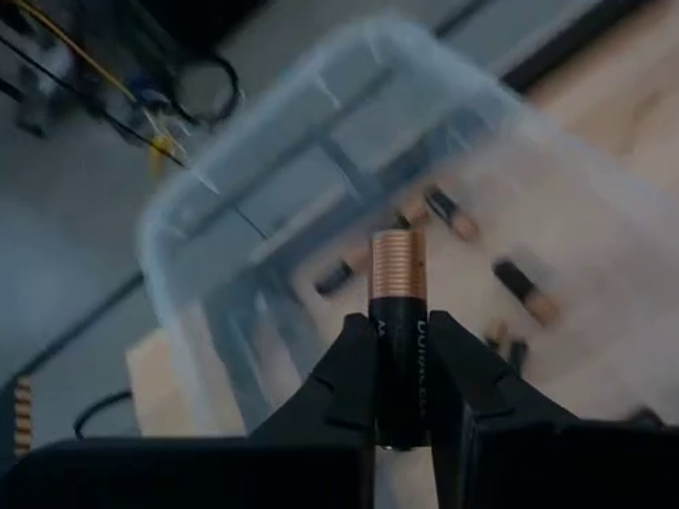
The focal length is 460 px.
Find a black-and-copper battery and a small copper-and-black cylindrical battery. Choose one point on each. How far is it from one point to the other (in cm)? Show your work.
Black-and-copper battery: pixel (541, 306), depth ≈ 28.4 cm
Small copper-and-black cylindrical battery: pixel (399, 245), depth ≈ 10.2 cm
Gap across the image ≈ 11.7 cm
Depth gap = 28.4 - 10.2 = 18.2 cm
Total distance = √(gap across the image² + depth gap²) = √(11.7² + 18.2²) = 21.6 cm
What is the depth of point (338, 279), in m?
0.359
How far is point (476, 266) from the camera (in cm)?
31.7
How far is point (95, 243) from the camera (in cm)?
205.9
